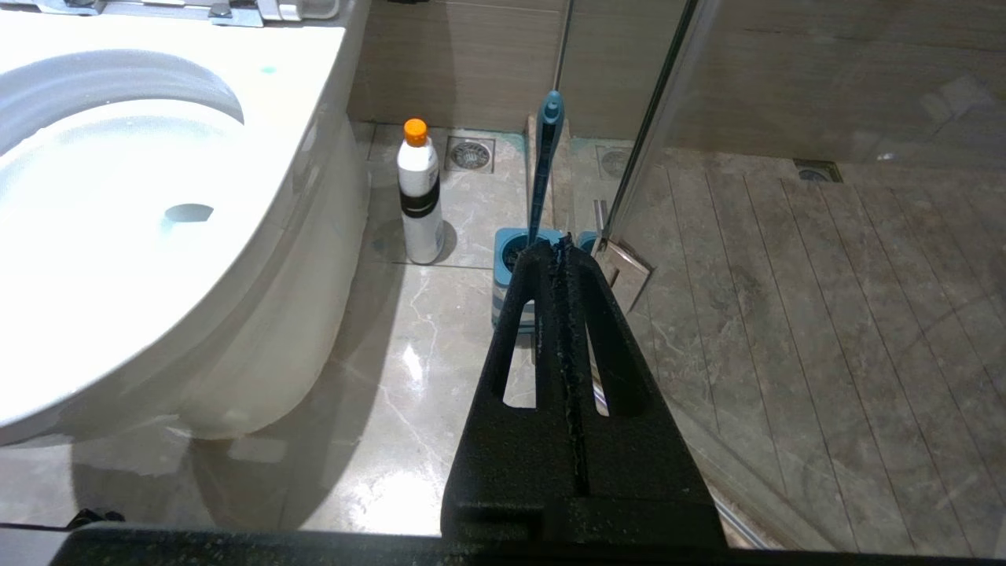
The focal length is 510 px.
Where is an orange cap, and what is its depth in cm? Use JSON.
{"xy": [420, 126], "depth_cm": 66.0}
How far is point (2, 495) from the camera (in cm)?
63.6
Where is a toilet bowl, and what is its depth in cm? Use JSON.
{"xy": [186, 191], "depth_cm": 63.8}
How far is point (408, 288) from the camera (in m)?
0.814
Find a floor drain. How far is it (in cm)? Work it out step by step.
Location: (469, 154)
Edge pixels: (450, 155), (490, 155)
Size in the image = 490 - 450 = 40 px
Actual size ≈ 7.5 cm
Depth = focal length × actual size / size in the image = 510 × 7.5 / 40 = 95.6 cm
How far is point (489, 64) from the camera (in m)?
0.882
